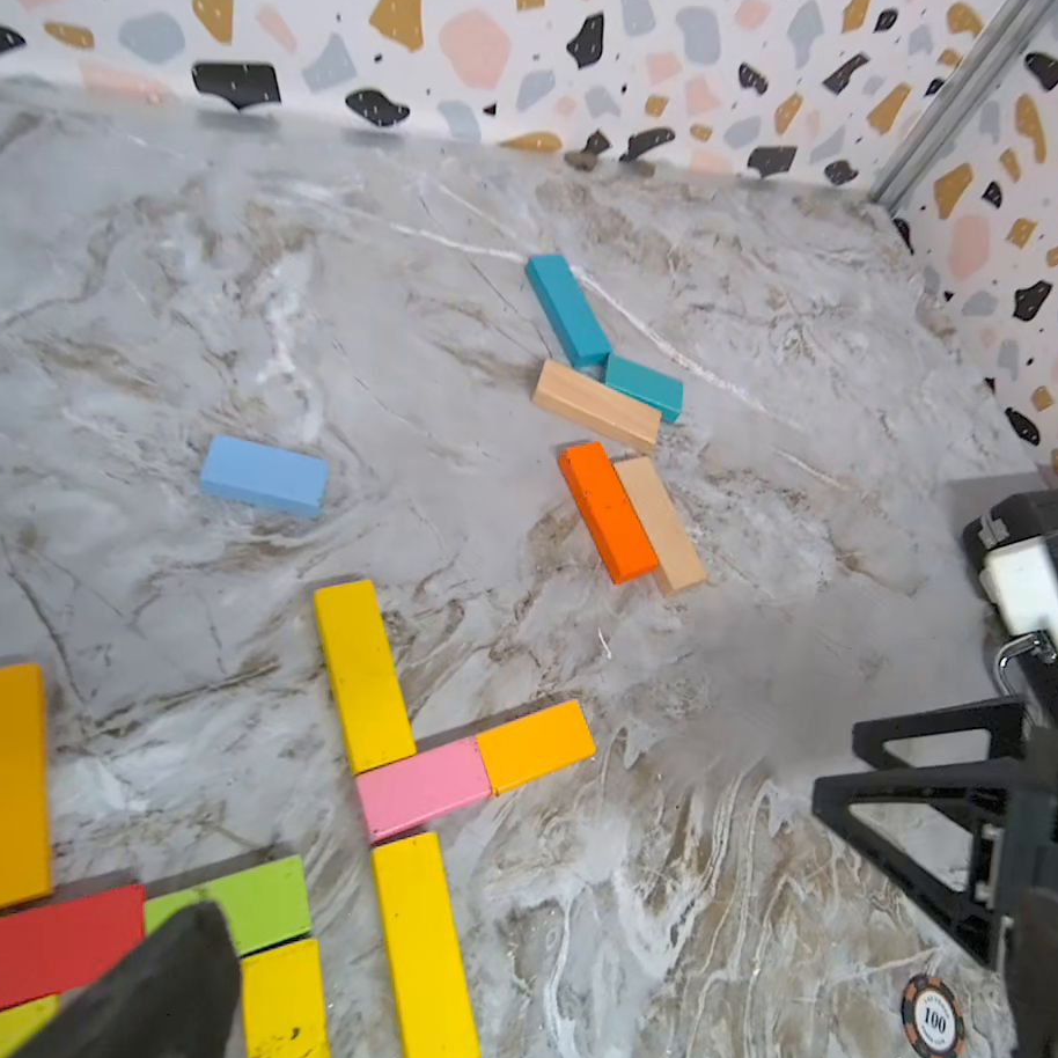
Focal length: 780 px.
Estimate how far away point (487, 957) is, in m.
0.362
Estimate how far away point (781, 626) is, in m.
0.518
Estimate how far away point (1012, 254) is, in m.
0.788
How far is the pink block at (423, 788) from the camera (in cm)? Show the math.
Real size ≈ 5.7 cm
Opposite edges: (364, 810), (484, 767)
Size in pixels = sqrt((484 - 364)^2 + (810 - 767)^2) = 127 px
Distance from the camera = focal length * real size / size in pixels = 780 * 5.7 / 127 = 35.0 cm
